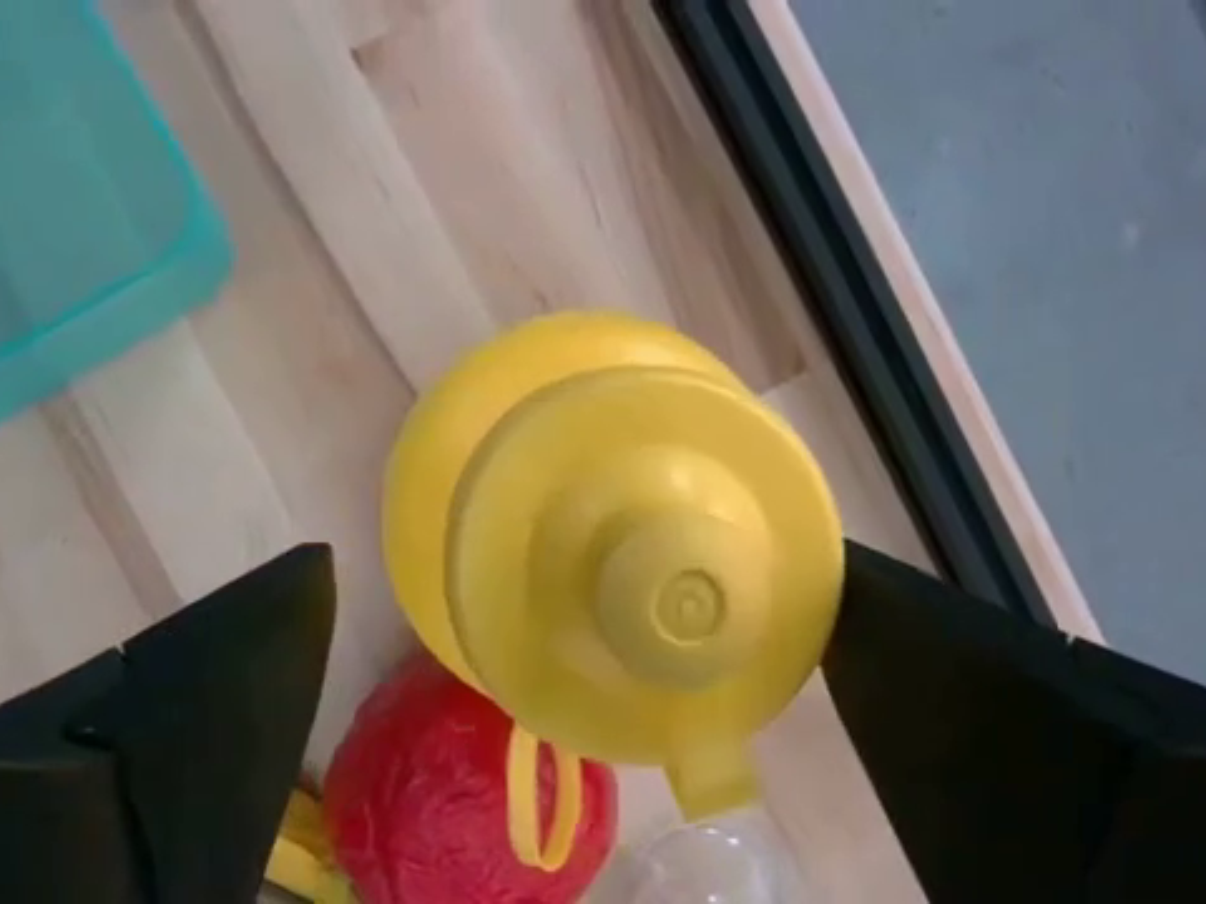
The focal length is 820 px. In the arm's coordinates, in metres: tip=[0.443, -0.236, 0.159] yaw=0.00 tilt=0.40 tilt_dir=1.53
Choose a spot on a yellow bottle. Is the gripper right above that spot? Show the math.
Yellow bottle: pixel (611, 518)
Where the gripper would land: (590, 586)
Error right in the picture: about 0.000 m
Error up in the picture: about 0.010 m
Picture right, in the arm's axes = (cos(yaw), sin(yaw)) = (cos(0.00), sin(0.00)) = (1.000, 0.000)
Picture up, in the arm's axes = (-sin(yaw), cos(yaw)) = (0.000, 1.000)
Move = error right * picture right + error up * picture up = 0.000 * (1.000, 0.000) + 0.010 * (0.000, 1.000) = (0.000, 0.010) m
Target = tip + move = (0.443, -0.236) + (0.000, 0.010) = (0.443, -0.226) m
Length of the move = sqrt(0.000^2 + 0.010^2) = 0.010 m
Lined up (within 0.02 m)? 0.010 < 0.02, so yes
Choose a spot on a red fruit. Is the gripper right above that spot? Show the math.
Red fruit: pixel (418, 764)
Where the gripper would land: (590, 586)
Error right in the picture: about -0.032 m
Error up in the picture: about -0.057 m
Picture right, in the arm's axes = (cos(yaw), sin(yaw)) = (cos(0.00), sin(0.00)) = (1.000, 0.000)
Picture up, in the arm's axes = (-sin(yaw), cos(yaw)) = (0.000, 1.000)
Move = error right * picture right + error up * picture up = -0.032 * (1.000, 0.000) + (-0.057) * (0.000, 1.000) = (-0.032, -0.057) m
Target = tip + move = (0.443, -0.236) + (-0.032, -0.057) = (0.411, -0.293) m
Length of the move = sqrt((-0.032)^2 + (-0.057)^2) = 0.065 m
Lined up (within 0.02 m)? 0.065 >= 0.02, so no
